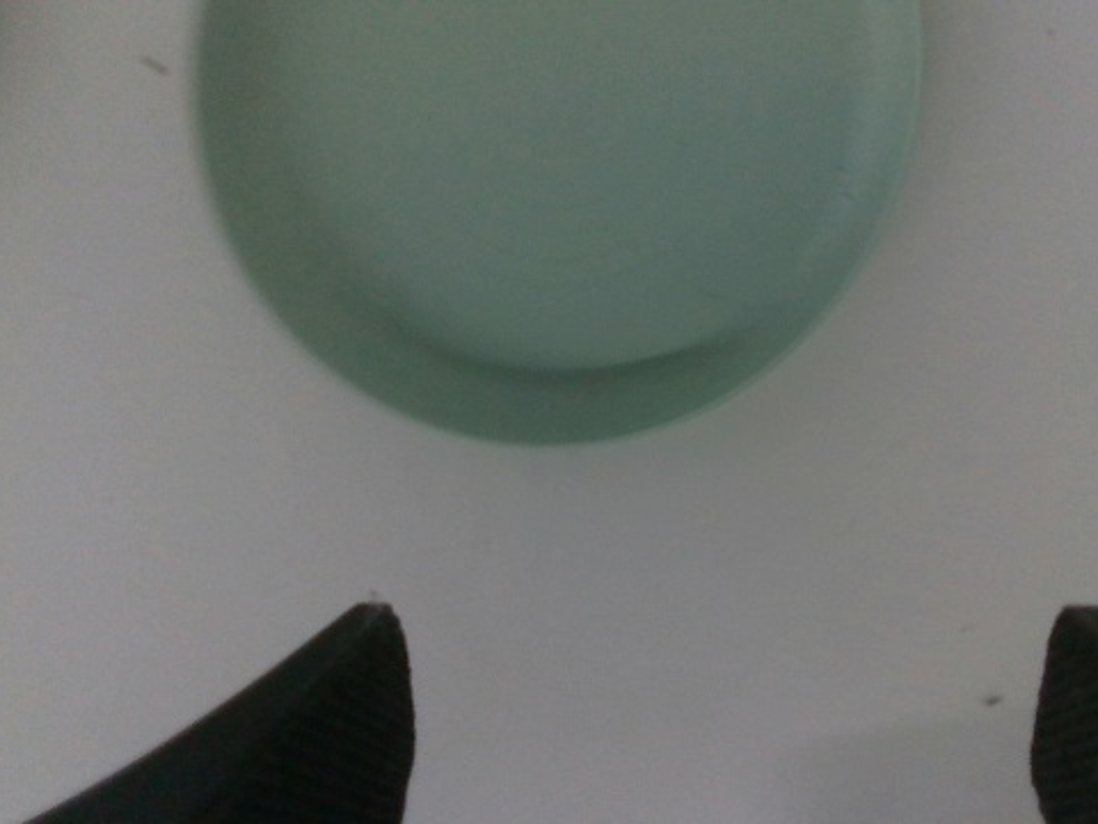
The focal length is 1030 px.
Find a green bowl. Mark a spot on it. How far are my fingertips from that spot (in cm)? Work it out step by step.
Where the fingertips would meet: pixel (714, 696), depth ≈ 11.9 cm
Green bowl: pixel (557, 191), depth ≈ 27.6 cm
Ahead = object depth - fingertip depth = 27.6 - 11.9 = 15.7 cm
Right of the fingertips ≈ -3.2 cm
Down from the fingertips ≈ -9.3 cm
Total distance = √(ahead² + right² + down²) = √(15.7² + (-3.2)² + (-9.3)²) = 18.5 cm
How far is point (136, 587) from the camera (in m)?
0.295
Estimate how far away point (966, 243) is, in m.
0.266
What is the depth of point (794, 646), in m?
0.277
